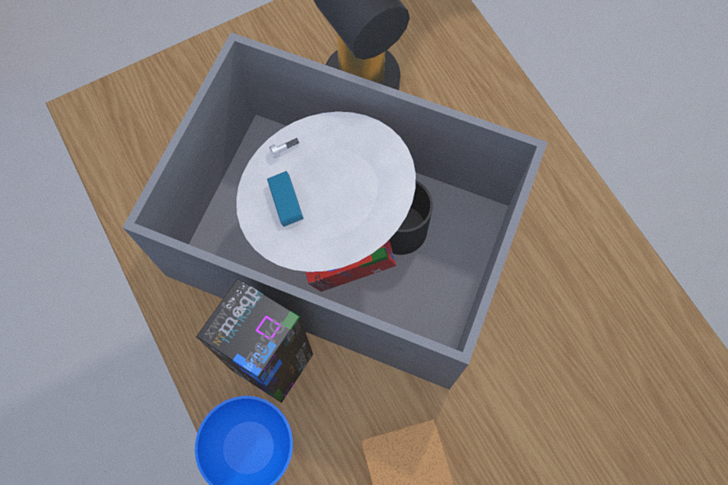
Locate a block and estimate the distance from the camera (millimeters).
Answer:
(285, 198), 790 millimeters

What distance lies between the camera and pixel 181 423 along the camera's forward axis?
65.83 inches

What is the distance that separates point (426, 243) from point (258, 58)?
0.306 m

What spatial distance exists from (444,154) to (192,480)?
1111mm

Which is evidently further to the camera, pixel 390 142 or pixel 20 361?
pixel 20 361

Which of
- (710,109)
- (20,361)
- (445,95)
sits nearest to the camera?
(445,95)

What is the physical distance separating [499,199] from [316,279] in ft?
0.917

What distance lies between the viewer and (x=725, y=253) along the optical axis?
71.22 inches

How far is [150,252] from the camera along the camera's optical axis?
80.5cm

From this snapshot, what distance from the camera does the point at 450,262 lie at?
0.904 m

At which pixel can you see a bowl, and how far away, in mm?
(243, 443), 829 mm

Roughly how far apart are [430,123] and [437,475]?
395mm

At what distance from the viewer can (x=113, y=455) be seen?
1648mm

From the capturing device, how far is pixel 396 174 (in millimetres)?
784

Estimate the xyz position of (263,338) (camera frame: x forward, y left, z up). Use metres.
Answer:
(0.680, 0.096, -0.091)

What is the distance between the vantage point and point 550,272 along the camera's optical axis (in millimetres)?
902

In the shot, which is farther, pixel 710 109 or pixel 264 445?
pixel 710 109

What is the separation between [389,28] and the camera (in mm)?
823

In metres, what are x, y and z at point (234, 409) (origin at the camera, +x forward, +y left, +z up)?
(0.828, 0.150, -0.194)
